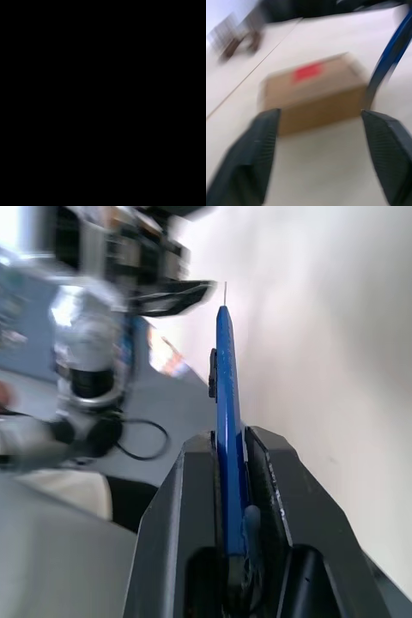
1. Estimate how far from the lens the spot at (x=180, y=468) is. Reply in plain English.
The camera is 2.8 in from the spot at (x=180, y=468).
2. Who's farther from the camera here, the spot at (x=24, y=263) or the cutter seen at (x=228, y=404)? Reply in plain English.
Probably the spot at (x=24, y=263).
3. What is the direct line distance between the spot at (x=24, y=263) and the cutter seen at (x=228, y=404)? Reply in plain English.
Estimated: 6.5 in.
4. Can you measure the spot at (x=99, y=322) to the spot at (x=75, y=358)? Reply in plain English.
About 1.7 in.
